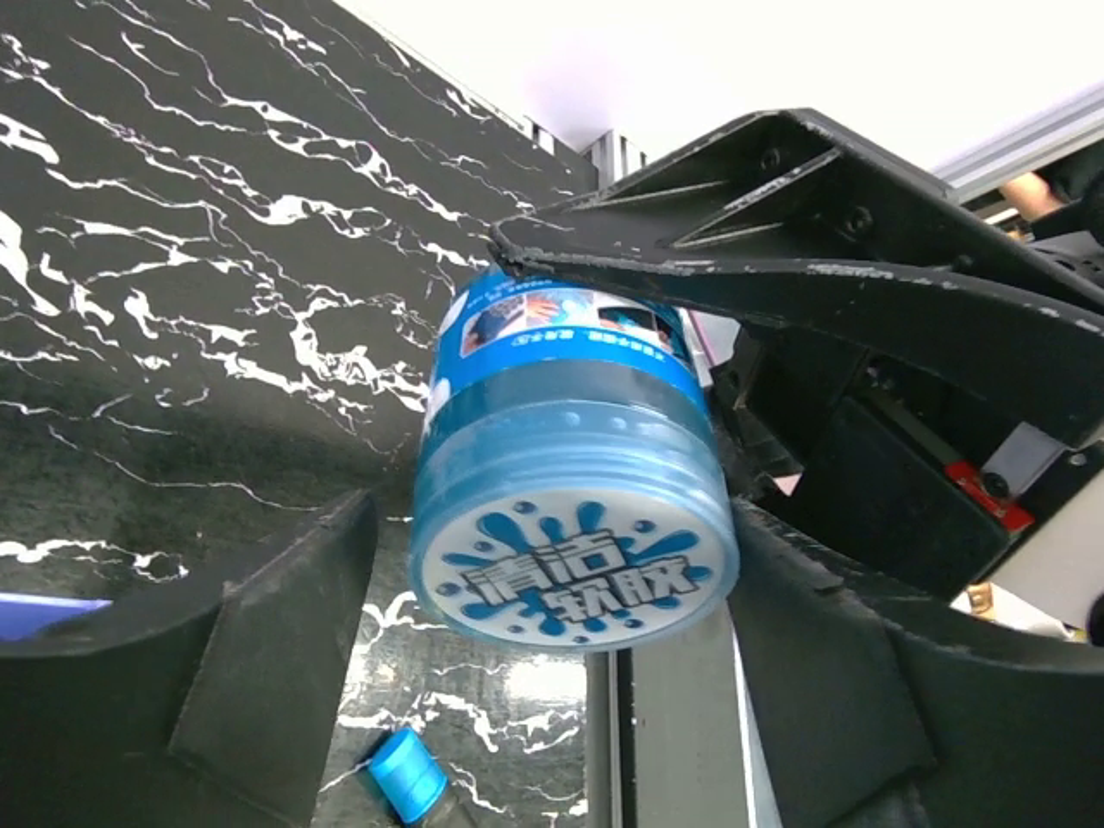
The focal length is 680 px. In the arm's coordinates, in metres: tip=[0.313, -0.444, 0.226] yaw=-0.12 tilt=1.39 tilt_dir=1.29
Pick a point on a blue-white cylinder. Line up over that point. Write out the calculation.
Blue-white cylinder: at (573, 516)
Going straight down, the gripper lands at: (545, 507)
Error right in the image ≈ -0.016 m, after correcting for the viewing angle (in raw pixels, the point is right of the landing spot)
Error up in the image ≈ -0.012 m
Image right, in the arm's axes = (cos(yaw), sin(yaw)) = (cos(-0.12), sin(-0.12)) = (0.993, -0.120)
Image up, in the arm's axes = (-sin(yaw), cos(yaw)) = (0.120, 0.993)
Move = error right * image right + error up * image up = -0.016 * (0.993, -0.120) + (-0.012) * (0.120, 0.993) = (-0.017, -0.010) m
Target = tip + move = (0.313, -0.444) + (-0.017, -0.010) = (0.296, -0.454) m
Distance to move = sqrt((-0.017)^2 + (-0.010)^2) = 0.01972 m
Already lined up (within 0.02 m)? 0.01972 < 0.02, so yes
